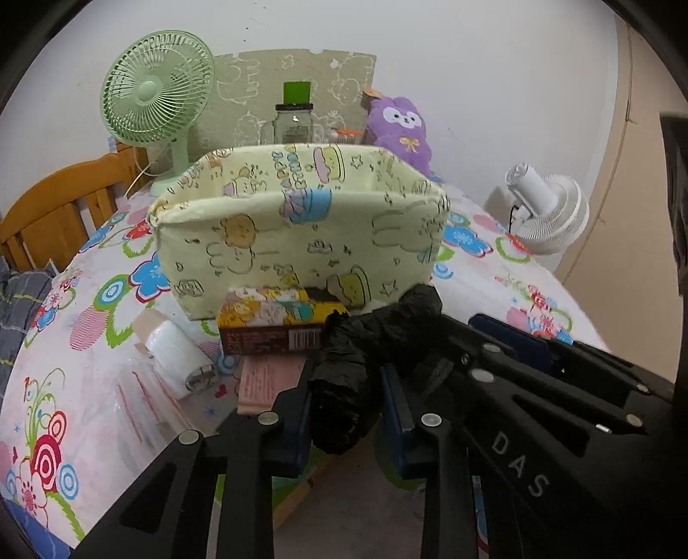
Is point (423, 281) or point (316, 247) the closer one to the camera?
point (316, 247)

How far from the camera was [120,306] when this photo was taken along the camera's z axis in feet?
0.624

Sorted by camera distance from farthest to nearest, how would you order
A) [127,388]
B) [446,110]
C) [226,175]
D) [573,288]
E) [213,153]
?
[573,288] → [446,110] → [226,175] → [213,153] → [127,388]

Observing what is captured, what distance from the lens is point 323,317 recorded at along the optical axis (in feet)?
0.474

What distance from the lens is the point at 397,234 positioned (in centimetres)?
16.7

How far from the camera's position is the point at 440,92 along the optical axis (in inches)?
19.63

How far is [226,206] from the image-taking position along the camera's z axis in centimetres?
12.7

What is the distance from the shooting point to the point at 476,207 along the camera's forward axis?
0.431 meters

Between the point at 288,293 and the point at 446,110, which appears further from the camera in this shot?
the point at 446,110

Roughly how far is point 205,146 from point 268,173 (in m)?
0.425

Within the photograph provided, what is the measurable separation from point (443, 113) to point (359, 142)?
0.251 metres

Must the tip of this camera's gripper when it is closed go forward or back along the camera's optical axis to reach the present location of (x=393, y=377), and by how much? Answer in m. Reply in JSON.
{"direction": "back", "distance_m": 0.029}

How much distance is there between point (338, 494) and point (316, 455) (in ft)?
0.102

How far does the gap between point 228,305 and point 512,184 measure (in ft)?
2.493

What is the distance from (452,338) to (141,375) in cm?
20.4

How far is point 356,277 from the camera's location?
0.615ft

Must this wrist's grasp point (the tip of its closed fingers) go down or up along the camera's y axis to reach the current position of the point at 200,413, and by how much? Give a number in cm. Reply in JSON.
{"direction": "down", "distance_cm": 3.7}

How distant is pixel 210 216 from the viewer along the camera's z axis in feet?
0.418

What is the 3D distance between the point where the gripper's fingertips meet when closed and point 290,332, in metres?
0.035

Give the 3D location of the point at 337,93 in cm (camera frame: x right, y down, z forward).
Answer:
(-2.1, -48.3, 48.1)

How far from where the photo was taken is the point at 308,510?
10.6cm

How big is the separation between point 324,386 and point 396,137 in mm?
537

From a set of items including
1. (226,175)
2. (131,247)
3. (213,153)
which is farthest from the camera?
(131,247)

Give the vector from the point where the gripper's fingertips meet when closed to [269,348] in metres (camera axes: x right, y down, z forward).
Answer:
(-0.042, -0.009, 0.008)

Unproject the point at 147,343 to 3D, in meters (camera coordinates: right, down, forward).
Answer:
(-0.149, 0.032, 0.156)

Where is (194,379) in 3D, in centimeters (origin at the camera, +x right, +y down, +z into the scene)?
(-9.5, 4.9, 14.0)

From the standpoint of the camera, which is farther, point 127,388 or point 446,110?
point 446,110
